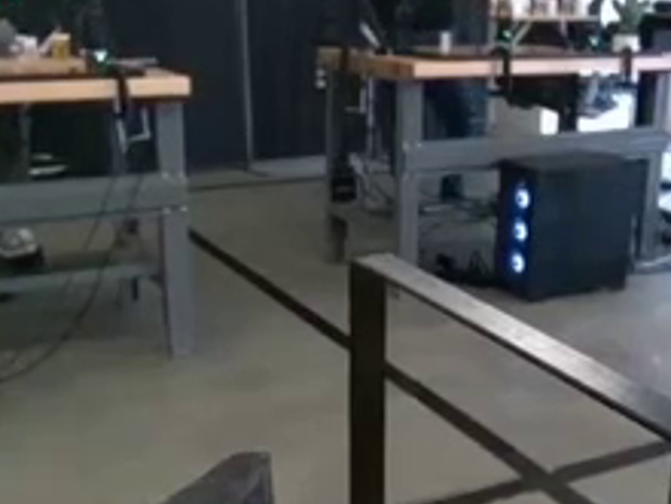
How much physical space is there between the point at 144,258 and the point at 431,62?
3.321 ft

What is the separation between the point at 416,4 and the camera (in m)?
3.072

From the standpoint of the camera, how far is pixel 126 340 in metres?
3.020

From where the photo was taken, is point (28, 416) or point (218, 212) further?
point (218, 212)

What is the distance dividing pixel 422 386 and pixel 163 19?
6.469 ft

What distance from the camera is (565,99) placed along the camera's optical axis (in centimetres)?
342.3

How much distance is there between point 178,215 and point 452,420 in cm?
89.5

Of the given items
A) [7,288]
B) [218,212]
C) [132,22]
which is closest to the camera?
[7,288]

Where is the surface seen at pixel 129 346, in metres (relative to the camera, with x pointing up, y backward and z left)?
(-0.285, -2.964, 0.612)

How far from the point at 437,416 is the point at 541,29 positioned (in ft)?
4.867

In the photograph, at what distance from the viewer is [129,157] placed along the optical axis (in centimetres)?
264.5

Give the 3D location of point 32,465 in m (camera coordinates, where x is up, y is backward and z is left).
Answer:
(-0.493, -2.271, 0.697)

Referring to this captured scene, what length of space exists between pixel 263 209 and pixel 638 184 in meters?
1.911

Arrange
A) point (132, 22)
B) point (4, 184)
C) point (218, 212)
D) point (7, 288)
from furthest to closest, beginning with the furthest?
1. point (218, 212)
2. point (132, 22)
3. point (7, 288)
4. point (4, 184)

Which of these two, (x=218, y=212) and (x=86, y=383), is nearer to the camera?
(x=86, y=383)

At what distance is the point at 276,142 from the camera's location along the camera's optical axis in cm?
419.2

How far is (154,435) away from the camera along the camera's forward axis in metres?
2.407

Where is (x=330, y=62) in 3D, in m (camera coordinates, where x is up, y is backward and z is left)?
(0.601, -3.222, 0.012)

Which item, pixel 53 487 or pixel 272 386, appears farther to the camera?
pixel 272 386

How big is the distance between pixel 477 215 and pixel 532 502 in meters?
1.628

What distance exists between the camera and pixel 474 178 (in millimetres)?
3630

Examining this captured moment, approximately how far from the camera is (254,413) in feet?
8.331

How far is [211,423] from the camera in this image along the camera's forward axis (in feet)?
8.139
